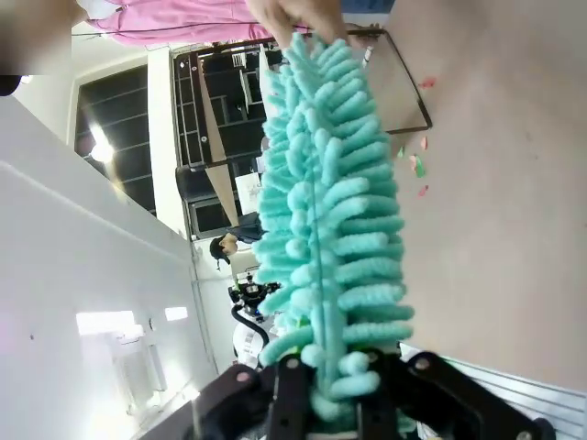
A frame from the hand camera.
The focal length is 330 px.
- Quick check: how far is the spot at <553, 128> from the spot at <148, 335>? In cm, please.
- about 365 centimeters
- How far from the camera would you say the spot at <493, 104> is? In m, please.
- about 0.32 meters
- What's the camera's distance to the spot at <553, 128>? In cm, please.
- about 24 centimeters
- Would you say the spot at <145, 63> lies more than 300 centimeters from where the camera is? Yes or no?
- yes
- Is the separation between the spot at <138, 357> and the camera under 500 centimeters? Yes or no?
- yes
